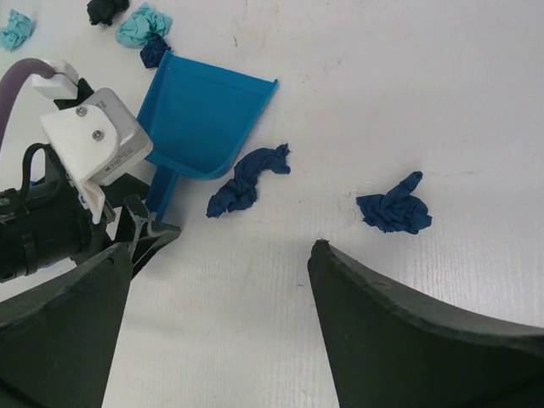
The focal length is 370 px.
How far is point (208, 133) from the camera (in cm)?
35.8
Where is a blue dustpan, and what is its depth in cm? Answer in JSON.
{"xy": [203, 104], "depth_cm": 36.4}
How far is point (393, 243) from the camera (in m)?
0.28
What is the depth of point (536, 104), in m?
0.26
